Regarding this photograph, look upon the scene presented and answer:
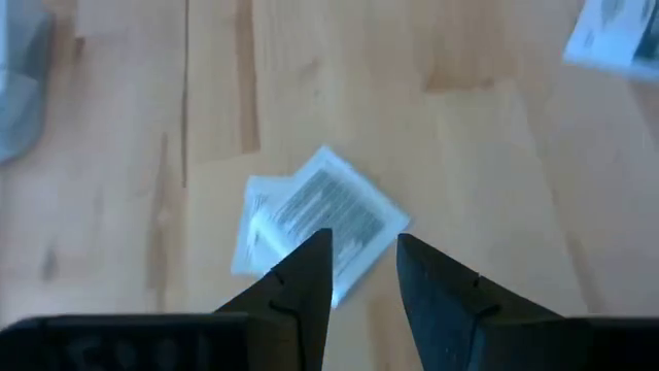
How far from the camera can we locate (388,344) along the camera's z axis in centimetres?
14.0

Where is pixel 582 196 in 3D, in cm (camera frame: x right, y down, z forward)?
(10.6, 0.3, 14.0)

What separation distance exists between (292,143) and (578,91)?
0.14m

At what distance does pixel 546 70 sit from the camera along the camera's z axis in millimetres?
158

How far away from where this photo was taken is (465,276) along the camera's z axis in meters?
0.07

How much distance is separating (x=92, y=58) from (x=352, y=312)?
0.23 m

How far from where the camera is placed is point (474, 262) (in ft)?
0.47

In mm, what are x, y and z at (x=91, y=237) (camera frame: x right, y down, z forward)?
(-134, 27, 183)

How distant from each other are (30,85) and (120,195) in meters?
0.11

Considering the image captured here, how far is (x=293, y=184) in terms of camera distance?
0.16 meters

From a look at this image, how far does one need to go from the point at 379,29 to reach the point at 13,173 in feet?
0.79

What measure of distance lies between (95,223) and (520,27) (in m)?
0.25

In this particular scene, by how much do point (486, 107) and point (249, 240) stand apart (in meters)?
0.13

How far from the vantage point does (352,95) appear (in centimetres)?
17.5

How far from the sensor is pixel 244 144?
0.590ft

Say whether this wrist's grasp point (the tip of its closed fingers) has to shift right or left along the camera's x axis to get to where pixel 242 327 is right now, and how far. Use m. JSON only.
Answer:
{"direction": "left", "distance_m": 0.020}

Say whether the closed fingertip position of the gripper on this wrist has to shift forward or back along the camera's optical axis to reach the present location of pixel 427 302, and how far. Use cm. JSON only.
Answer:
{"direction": "back", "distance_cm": 3.0}

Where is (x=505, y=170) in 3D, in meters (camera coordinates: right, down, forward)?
(0.078, -0.008, 0.149)

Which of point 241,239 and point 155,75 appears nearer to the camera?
point 241,239

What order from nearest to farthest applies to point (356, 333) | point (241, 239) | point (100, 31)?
point (356, 333)
point (241, 239)
point (100, 31)

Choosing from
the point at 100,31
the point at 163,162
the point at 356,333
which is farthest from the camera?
the point at 100,31

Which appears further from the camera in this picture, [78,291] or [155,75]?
[155,75]

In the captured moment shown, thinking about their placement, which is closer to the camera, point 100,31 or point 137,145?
point 137,145

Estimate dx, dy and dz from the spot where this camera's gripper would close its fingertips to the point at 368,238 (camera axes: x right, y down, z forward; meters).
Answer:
(0.006, 0.004, 0.043)

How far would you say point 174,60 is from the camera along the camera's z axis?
0.21 m

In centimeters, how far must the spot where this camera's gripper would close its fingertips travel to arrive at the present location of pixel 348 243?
4.4

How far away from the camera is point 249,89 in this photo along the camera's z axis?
0.19 meters
